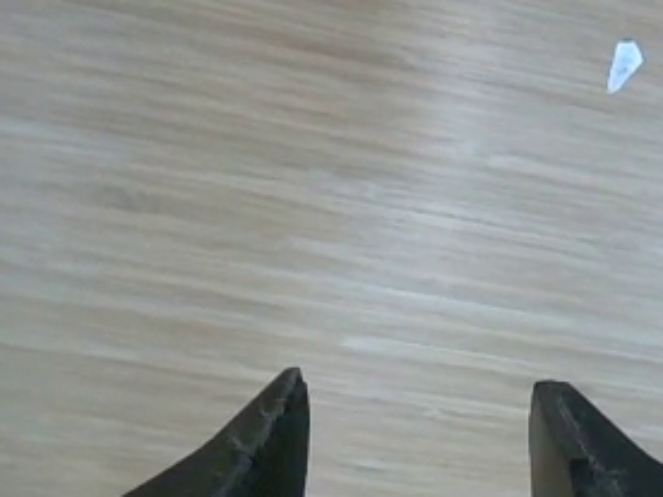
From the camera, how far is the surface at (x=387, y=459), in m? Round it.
0.32 metres
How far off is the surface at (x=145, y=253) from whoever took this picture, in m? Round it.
0.30 metres
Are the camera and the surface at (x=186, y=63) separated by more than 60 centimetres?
No
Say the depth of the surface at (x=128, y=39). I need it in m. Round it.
0.28 metres
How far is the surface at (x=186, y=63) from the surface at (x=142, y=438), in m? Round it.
0.12 metres
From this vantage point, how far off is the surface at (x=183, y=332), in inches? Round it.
12 inches
